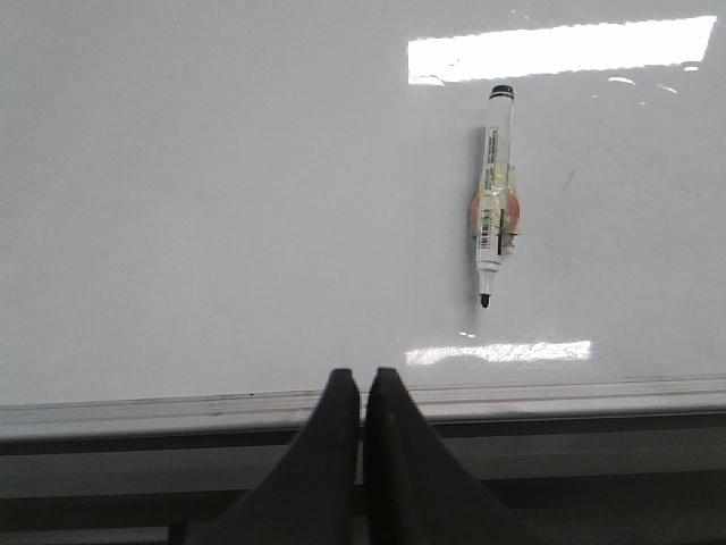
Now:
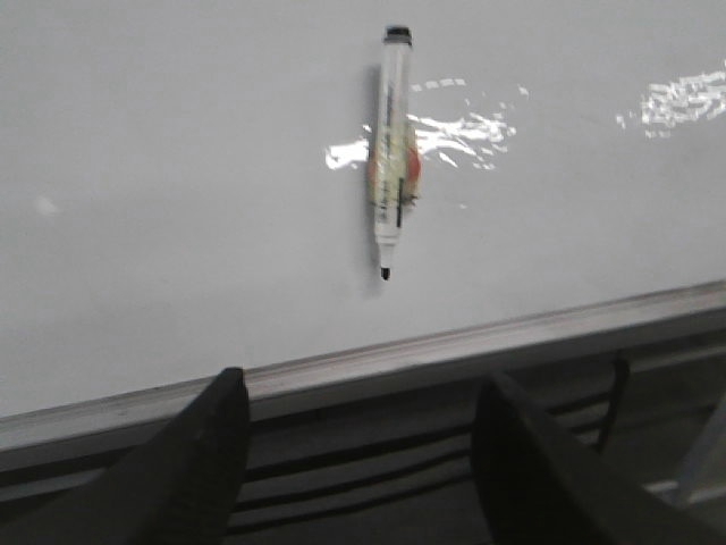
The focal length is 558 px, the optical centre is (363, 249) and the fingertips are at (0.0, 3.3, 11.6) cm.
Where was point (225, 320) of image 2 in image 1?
[324, 335]
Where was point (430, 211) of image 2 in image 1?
[528, 256]
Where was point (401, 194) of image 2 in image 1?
[502, 226]
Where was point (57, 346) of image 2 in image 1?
[170, 338]
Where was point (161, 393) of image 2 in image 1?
[254, 400]
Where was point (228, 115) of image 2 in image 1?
[350, 156]
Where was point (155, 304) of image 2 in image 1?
[264, 311]
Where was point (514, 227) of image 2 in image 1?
[614, 282]
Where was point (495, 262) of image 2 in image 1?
[595, 315]
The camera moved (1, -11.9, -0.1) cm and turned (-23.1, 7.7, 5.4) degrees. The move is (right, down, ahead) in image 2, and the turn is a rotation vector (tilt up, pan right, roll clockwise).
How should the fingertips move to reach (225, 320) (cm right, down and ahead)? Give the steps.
Same point in image 1: (324, 335)
Lens distortion: small
With the camera's turn undone = (324, 335) rotated by (23.1, -7.7, -5.4) degrees = (243, 113)
Disparity in y = 113 - 320 = -207 px
Pixels from centre = 113 - 249 = -136 px
Depth = (focal length * move down - pixels from centre * move ahead) / disparity = (558 * (-11.9) - (-136) * (-0.1)) / (-207) = (-6640.2 - 13.6) / (-207) = -6653.8 / (-207) = 32.1 cm
Right of the camera = (x - centre x) * depth / focal length = (225 - 363) * 32.1 / 558 = -7.9 cm
Down from the camera = (y - centre y) * depth / focal length = (320 - 249) * 32.1 / 558 = 4.1 cm
Offset = (right, down, depth) - fingertips = (-7.9, 4.1, 32.1) - (0.0, 3.3, 11.6) = (-7.9, 0.8, 20.5) cm
Between the fingers? no
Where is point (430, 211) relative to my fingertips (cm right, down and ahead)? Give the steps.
Same point in image 1: (528, 256)
Lens distortion: small
With the camera's turn undone = (528, 256) rotated by (23.1, -7.7, -5.4) degrees = (447, 9)
Disparity in y = 9 - 211 = -202 px
Pixels from centre = 9 - 249 = -240 px
Depth = (focal length * move down - pixels from centre * move ahead) / disparity = (558 * (-11.9) - (-240) * (-0.1)) / (-202) = (-6640.2 - 24) / (-202) = -6664.2 / (-202) = 33.0 cm
Right of the camera = (x - centre x) * depth / focal length = (430 - 363) * 33.0 / 558 = 4.0 cm
Down from the camera = (y - centre y) * depth / focal length = (211 - 249) * 33.0 / 558 = -2.2 cm
Offset = (right, down, depth) - fingertips = (4.0, -2.2, 33.0) - (0.0, 3.3, 11.6) = (4.0, -5.5, 21.4) cm
Between the fingers? no
